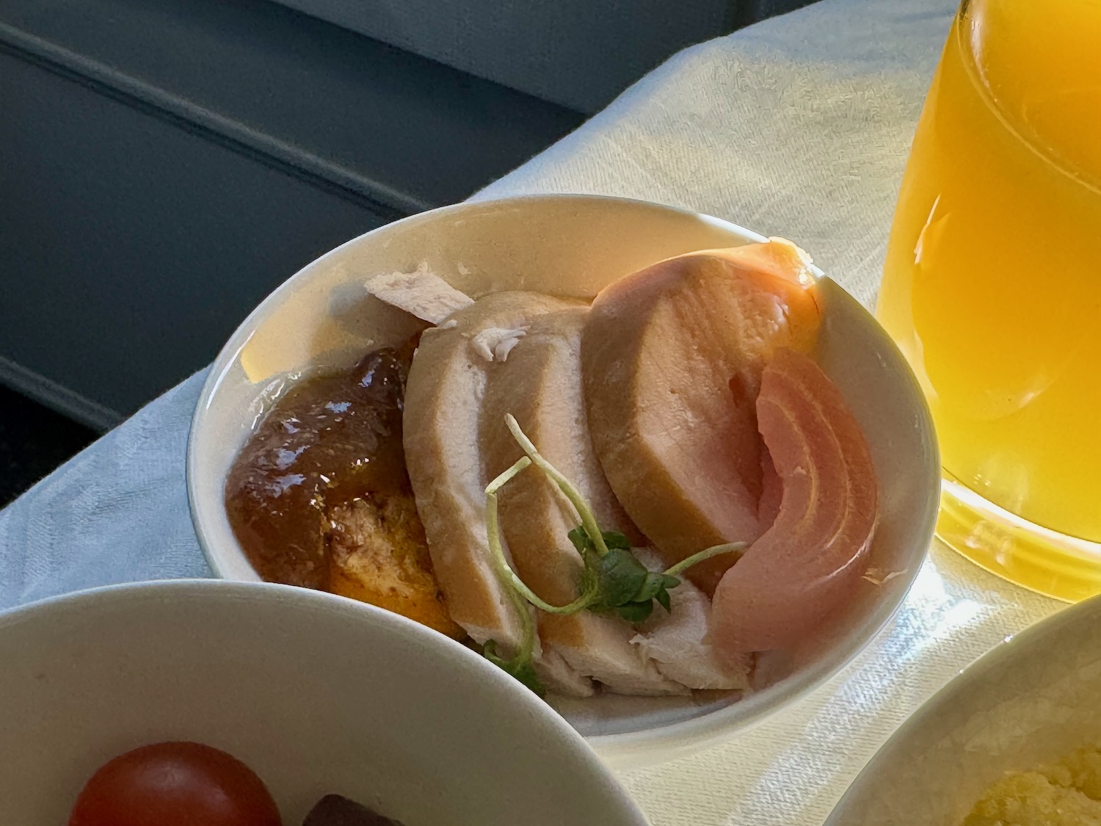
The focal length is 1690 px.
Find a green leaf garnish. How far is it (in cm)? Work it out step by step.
Pixel: (597, 568)
Endpoints: (487, 529), (669, 606)
Apparent size = sqrt((669 - 487)**2 + (606 - 529)**2) = 198 px
True size ~ 2.9 cm
Distance = focal length * true size / apparent size = 1690 * 2.9 / 198 = 24.8 cm
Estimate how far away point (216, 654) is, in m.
0.174
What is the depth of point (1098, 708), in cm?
18.0
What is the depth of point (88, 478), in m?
0.305
